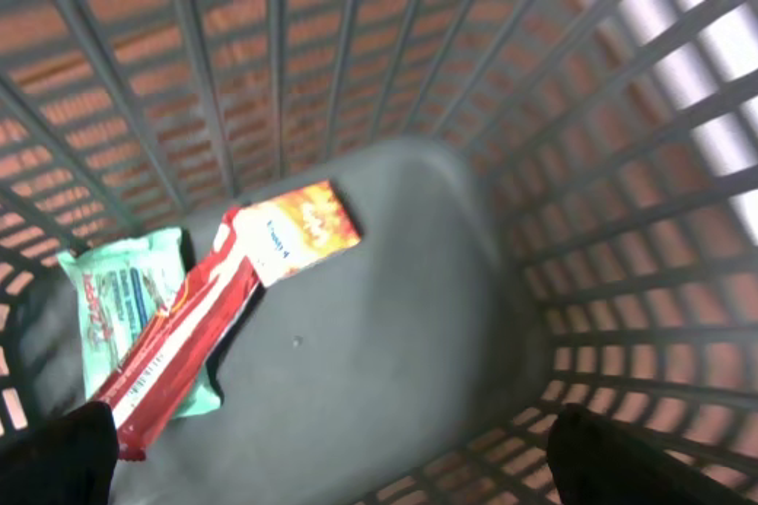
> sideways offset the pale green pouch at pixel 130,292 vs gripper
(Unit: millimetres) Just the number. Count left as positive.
+131
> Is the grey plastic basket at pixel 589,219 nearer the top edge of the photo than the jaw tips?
yes
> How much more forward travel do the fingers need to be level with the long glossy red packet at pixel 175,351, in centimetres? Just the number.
16.9
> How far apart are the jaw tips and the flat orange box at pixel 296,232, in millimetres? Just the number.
229
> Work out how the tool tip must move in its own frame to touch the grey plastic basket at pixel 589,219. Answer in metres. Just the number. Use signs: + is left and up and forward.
-0.159, -0.031, +0.200
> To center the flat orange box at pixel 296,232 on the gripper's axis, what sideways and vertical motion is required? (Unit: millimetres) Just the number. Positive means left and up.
+22, -49
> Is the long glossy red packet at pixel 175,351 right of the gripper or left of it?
left
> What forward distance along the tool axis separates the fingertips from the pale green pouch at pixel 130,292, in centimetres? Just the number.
19.9
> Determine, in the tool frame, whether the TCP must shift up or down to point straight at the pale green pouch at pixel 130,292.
down
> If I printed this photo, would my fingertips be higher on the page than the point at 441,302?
no
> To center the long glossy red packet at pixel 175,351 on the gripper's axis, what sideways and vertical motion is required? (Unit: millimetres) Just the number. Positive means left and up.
+96, -106
